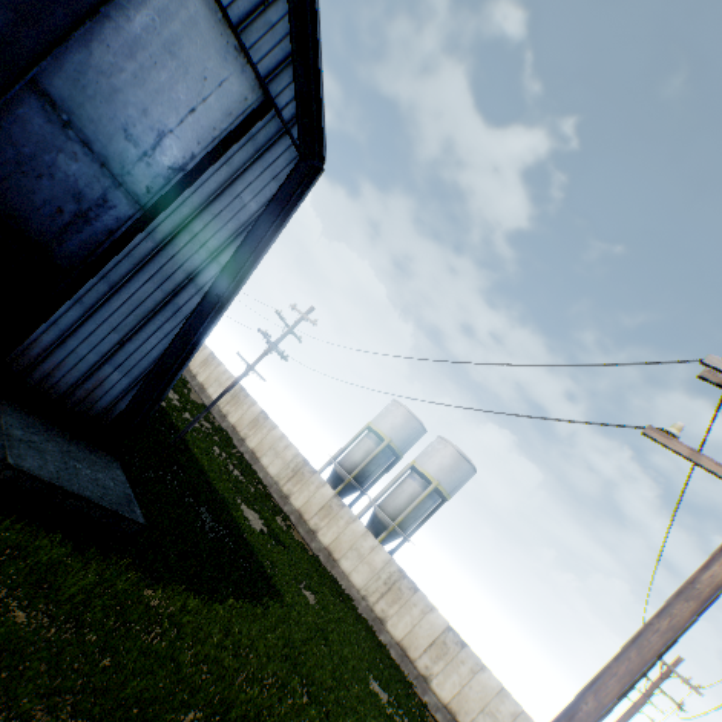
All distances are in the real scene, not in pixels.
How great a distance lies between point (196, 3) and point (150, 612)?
14094 mm

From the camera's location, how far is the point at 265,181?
1434 cm

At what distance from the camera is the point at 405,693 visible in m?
22.6

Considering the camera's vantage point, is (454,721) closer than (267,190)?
No

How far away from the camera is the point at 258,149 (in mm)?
13779

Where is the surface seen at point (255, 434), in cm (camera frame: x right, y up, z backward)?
(-892, -615, -3947)

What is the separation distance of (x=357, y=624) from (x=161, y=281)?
66.3 ft

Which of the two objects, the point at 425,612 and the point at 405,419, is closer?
the point at 425,612

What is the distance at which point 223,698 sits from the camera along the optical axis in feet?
34.5

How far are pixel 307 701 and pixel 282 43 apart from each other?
58.7 ft

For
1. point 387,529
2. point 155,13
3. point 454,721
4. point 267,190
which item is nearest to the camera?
point 155,13

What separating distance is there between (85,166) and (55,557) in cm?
885

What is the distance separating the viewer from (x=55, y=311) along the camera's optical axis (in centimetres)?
1207

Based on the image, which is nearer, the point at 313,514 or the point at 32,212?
the point at 32,212

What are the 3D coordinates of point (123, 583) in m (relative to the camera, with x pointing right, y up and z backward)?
(-5.58, -5.20, -10.61)

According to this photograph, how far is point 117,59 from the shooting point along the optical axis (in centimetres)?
1083

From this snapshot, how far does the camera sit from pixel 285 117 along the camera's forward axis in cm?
1387

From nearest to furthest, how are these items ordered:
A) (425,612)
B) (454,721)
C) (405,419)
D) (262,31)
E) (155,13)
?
1. (155,13)
2. (262,31)
3. (454,721)
4. (425,612)
5. (405,419)

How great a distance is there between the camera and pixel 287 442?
37.7 m

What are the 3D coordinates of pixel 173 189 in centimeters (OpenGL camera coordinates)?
(-494, 444, -1263)

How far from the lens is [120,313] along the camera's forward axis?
13.3m

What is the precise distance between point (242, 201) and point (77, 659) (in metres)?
11.8

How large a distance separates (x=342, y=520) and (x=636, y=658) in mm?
29404
